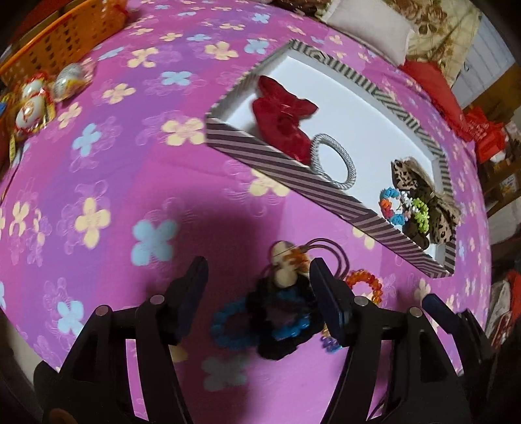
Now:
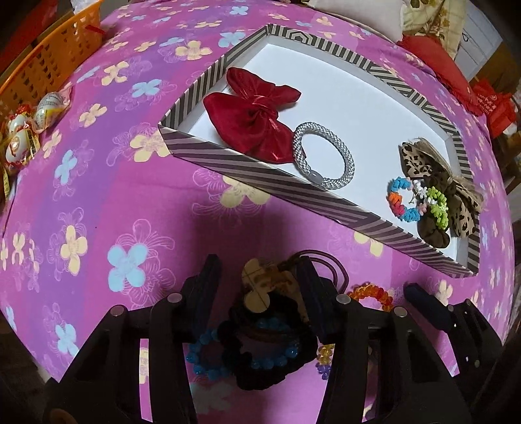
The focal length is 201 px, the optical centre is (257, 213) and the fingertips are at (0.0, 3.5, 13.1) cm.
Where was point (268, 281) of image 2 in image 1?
[294, 260]
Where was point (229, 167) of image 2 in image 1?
[259, 161]
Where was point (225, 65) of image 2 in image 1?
[257, 72]
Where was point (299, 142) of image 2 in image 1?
[316, 149]
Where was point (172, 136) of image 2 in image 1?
[217, 127]
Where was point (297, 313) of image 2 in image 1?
[309, 290]
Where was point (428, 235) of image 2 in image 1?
[411, 237]
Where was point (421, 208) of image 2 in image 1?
[406, 215]
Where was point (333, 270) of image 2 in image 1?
[338, 258]
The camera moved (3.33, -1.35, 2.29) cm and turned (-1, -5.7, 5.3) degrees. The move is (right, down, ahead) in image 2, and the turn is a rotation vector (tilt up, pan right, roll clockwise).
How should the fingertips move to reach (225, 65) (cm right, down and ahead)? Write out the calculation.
In image 1: (257, 72)
Lens distortion: too large to triangulate
Depth ≈ 14.9 cm
Right of the camera ≈ -3.0 cm
Down from the camera ≈ -13.8 cm
Offset = (right, down, depth) − fingertips = (-3.0, -13.8, 14.9) − (0.0, 3.5, 13.1) = (-3.0, -17.3, 1.8) cm
Would closing now pinch that exact spot? no
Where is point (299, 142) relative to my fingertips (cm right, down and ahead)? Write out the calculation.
In image 1: (316, 149)
Lens distortion: too large to triangulate
Depth ≈ 14.3 cm
Right of the camera ≈ 3.1 cm
Down from the camera ≈ -5.4 cm
Offset = (right, down, depth) − fingertips = (3.1, -5.4, 14.3) − (0.0, 3.5, 13.1) = (3.1, -8.9, 1.2) cm
Would closing now pinch that exact spot? no
